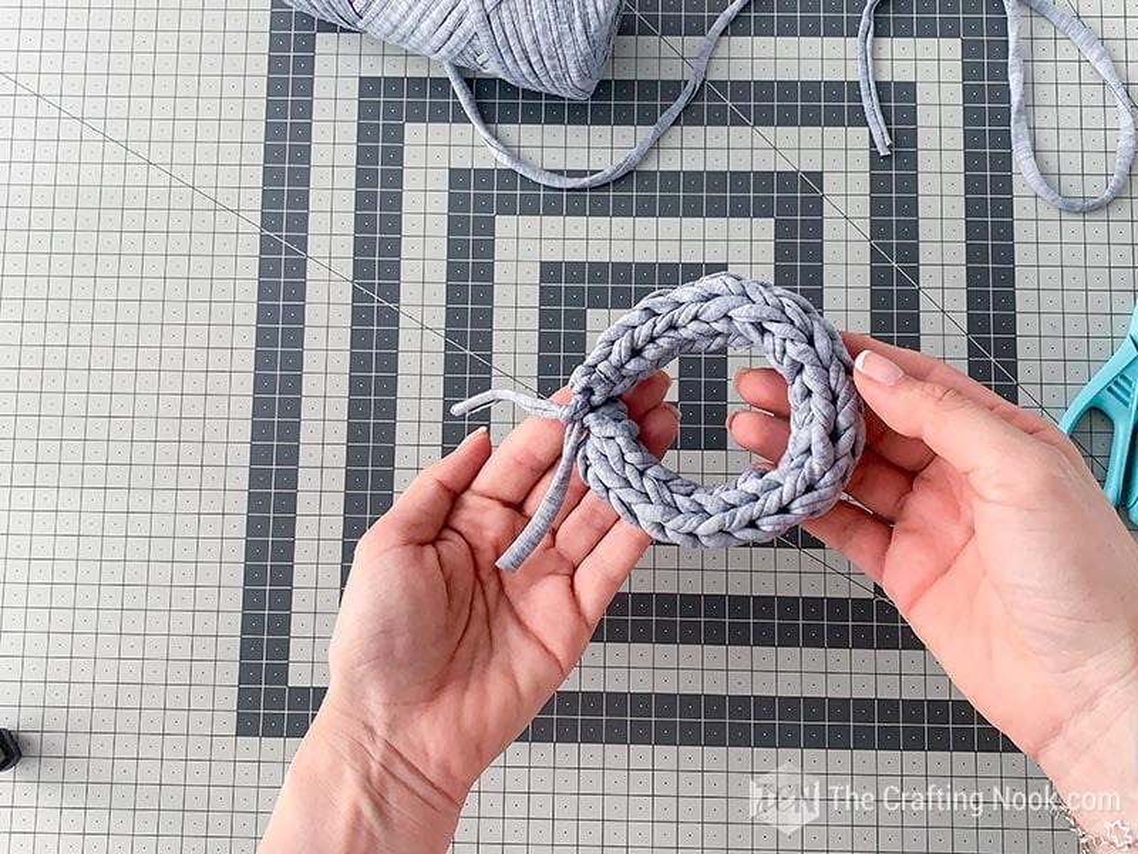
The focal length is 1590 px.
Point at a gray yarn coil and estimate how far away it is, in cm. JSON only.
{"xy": [662, 486], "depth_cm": 57.0}
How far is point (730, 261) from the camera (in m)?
0.679
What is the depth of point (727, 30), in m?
0.690
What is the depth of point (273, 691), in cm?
67.3
